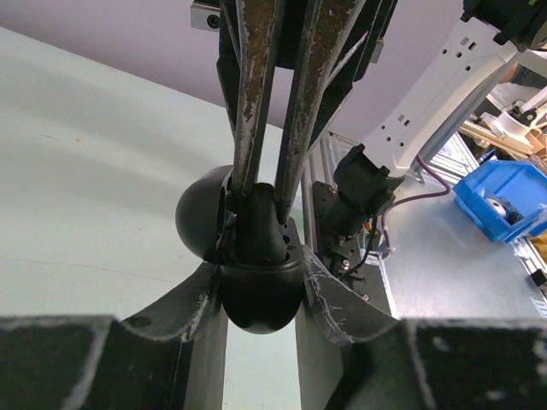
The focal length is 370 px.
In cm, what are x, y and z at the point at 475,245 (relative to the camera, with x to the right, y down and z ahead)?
(40.9, 8.2, 74.5)

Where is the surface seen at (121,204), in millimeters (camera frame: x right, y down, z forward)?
(-196, -1, 471)

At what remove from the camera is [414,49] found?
2.335ft

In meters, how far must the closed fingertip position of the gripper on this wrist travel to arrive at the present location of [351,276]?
0.411

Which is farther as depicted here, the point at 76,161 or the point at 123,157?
the point at 123,157

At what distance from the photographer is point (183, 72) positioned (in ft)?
2.429

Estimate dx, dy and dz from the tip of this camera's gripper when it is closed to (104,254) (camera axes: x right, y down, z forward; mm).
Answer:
(-188, 37, 264)

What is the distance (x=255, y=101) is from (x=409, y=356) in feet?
0.255

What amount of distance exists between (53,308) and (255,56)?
358 millimetres

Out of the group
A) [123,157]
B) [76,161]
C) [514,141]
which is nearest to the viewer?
[76,161]

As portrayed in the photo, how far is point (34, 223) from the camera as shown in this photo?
40.5cm

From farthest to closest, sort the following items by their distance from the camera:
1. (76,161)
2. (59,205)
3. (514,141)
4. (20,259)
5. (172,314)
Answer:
(514,141) > (76,161) > (59,205) > (20,259) > (172,314)

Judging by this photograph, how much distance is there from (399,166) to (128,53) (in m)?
0.562

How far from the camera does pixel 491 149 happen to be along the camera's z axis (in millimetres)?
1377

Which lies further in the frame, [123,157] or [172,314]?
[123,157]

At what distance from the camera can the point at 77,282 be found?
1.242 ft

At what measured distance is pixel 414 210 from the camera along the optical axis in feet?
2.452

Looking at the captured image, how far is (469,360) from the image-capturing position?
31 millimetres

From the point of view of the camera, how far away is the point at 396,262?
1.987 feet

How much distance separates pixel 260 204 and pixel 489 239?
825 millimetres

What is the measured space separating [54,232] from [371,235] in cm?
44.3

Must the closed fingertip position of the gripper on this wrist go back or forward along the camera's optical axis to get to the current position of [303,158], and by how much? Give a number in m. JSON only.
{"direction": "back", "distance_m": 0.048}

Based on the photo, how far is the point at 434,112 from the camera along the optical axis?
1.429ft

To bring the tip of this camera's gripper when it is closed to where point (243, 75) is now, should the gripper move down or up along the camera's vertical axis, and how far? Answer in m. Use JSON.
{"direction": "up", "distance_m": 0.054}

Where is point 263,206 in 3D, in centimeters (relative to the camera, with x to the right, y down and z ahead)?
(-0.3, 0.0, 10.5)

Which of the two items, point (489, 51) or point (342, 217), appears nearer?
point (489, 51)
